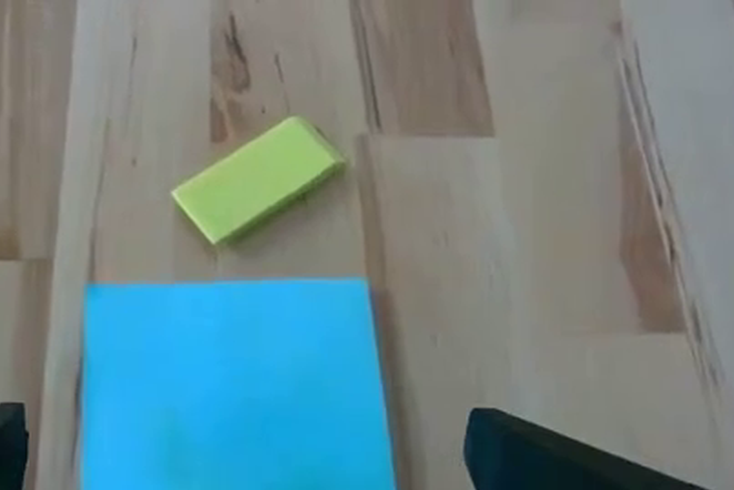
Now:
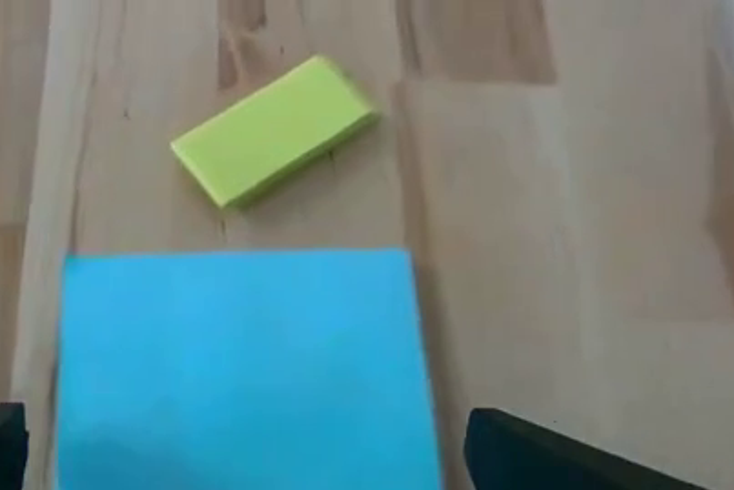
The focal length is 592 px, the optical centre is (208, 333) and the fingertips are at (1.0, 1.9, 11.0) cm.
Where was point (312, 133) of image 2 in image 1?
[288, 182]
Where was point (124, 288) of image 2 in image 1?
[135, 312]
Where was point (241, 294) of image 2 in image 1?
[229, 316]
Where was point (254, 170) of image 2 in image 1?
[239, 213]
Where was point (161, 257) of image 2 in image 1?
[163, 286]
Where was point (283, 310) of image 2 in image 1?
[263, 329]
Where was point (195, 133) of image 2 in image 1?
[191, 183]
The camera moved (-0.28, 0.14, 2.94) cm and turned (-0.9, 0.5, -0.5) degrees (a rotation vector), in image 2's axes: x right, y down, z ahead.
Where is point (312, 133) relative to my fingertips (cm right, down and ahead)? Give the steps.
Match in image 1: (288, 182)
Lens distortion: small
With the camera's turn undone = (288, 182) rotated by (0.9, -0.5, 0.5) degrees = (284, 173)
Parallax in y = 173 − 133 = 40 px
Pixels from centre = 173 − 333 = -160 px
Depth = (focal length × move down − pixels from centre × move ahead) / parallax = (592 × 0.14 − (-160) × 2.94) / 40 = (82.88 − (-470.4)) / 40 = 553.28 / 40 = 13.8 cm
Right of the camera = (x − centre x) × depth / focal length = (312 − 208) × 13.8 / 592 = 2.4 cm
Down from the camera = (y − centre y) × depth / focal length = (133 − 333) × 13.8 / 592 = -4.7 cm
From the fingertips = (right, down, depth) − fingertips = (2.4, -4.7, 13.8) − (1.0, 1.9, 11.0) = (1.4, -6.6, 2.8) cm
Between the fingers? no
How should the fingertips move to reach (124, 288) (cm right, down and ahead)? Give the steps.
Match in image 1: (135, 312)
Lens distortion: small
With the camera's turn undone = (135, 312) rotated by (0.9, -0.5, 0.5) degrees = (130, 302)
Parallax in y = 302 − 288 = 14 px
Pixels from centre = 302 − 333 = -31 px
Depth = (focal length × move down − pixels from centre × move ahead) / parallax = (592 × 0.14 − (-31) × 2.94) / 14 = (82.88 − (-91.14)) / 14 = 174.02 / 14 = 12.4 cm
Right of the camera = (x − centre x) × depth / focal length = (124 − 208) × 12.4 / 592 = -1.8 cm
Down from the camera = (y − centre y) × depth / focal length = (288 − 333) × 12.4 / 592 = -0.9 cm
From the fingertips = (right, down, depth) − fingertips = (-1.8, -0.9, 12.4) − (1.0, 1.9, 11.0) = (-2.8, -2.8, 1.4) cm
Between the fingers? no
